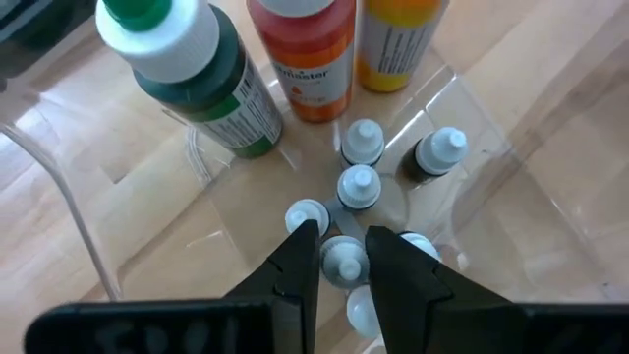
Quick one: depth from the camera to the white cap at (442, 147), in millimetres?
123
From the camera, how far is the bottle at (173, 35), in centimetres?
7.6
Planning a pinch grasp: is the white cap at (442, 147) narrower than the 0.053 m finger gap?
yes
